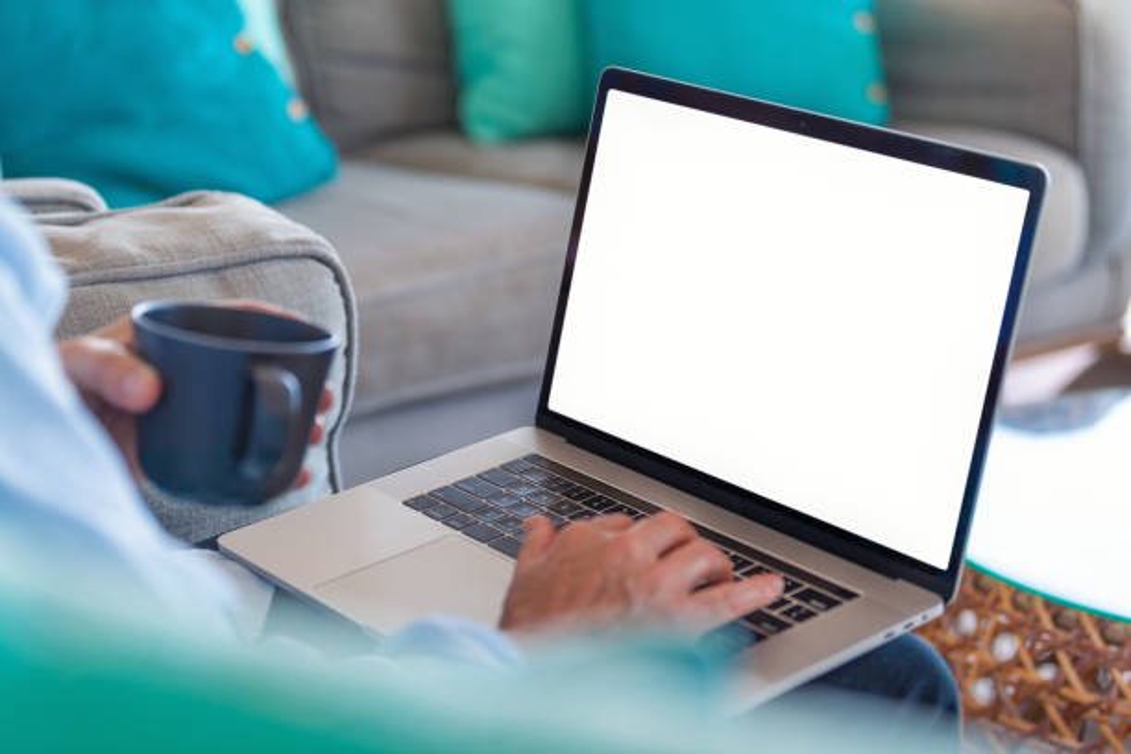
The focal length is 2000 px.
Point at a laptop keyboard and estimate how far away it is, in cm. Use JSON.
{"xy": [586, 499], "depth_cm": 104.8}
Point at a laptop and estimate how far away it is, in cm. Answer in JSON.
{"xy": [730, 385], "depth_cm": 102.9}
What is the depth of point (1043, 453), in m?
1.318
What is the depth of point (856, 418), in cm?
98.2
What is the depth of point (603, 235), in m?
1.078
